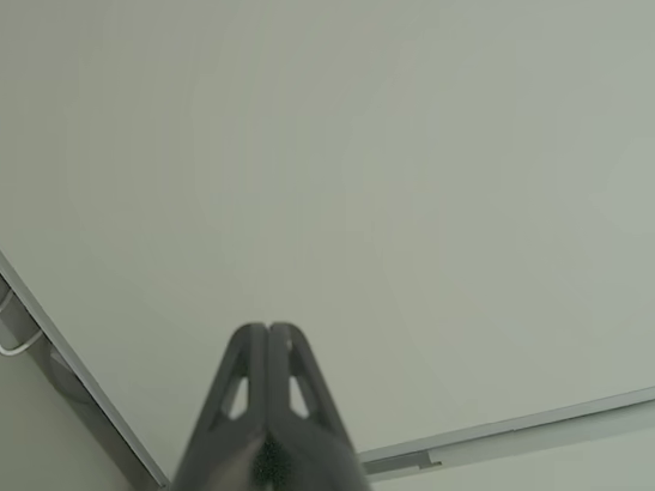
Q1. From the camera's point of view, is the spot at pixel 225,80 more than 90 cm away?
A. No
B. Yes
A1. A.

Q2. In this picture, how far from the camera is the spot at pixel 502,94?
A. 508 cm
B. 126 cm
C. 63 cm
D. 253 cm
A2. C.

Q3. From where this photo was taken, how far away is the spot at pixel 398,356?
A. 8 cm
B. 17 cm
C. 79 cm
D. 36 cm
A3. C.

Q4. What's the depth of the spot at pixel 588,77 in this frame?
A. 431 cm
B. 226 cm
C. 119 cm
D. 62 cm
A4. D.

